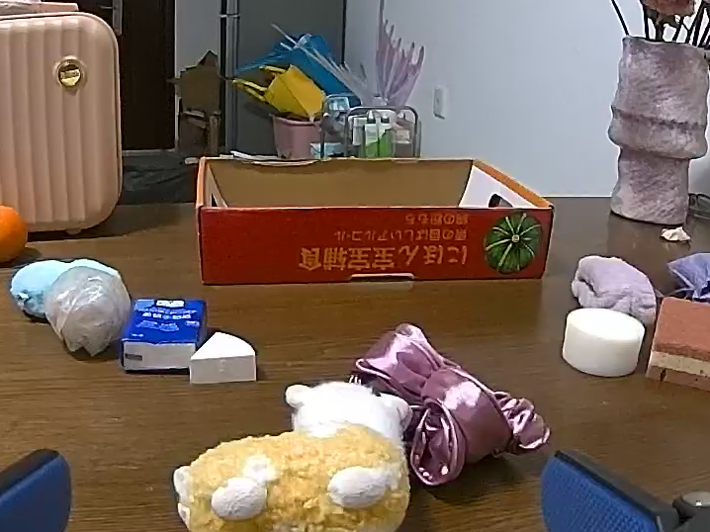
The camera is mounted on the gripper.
If the arm picks up objects in order from the left of the image to the right, which does it grab first, the plush toy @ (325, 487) or the blue tissue pack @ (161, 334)?
Answer:
the blue tissue pack
Between the blue tissue pack and the image centre, which has the larger pixel x-coordinate, the centre or the object?
Answer:
the centre
Treated as a south-up map, would the blue tissue pack lie to the north of the plush toy?
Answer:
no
If the image is revealed gradually from the bottom up, which of the plush toy or the blue tissue pack appears last?
Answer:
the blue tissue pack
